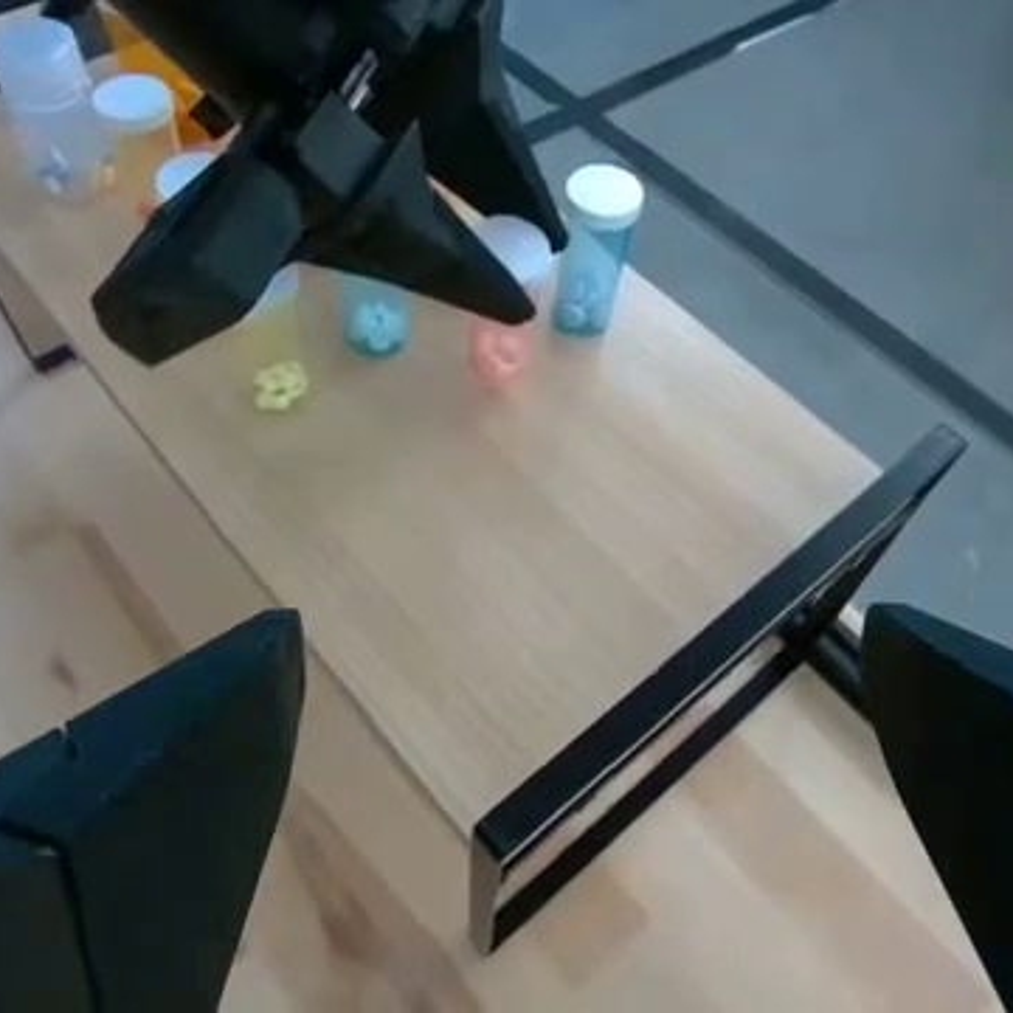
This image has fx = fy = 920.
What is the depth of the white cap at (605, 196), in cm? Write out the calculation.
Physical span: about 2.5 cm
Endpoints: (569, 196), (642, 196)
Span in the image = 642 - 569 = 73 px
Distance = focal length * physical span / span in the image = 920 * 2.5 / 73 = 31.5 cm
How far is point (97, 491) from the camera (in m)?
0.47
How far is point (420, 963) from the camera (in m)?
0.36
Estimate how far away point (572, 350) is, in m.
0.35
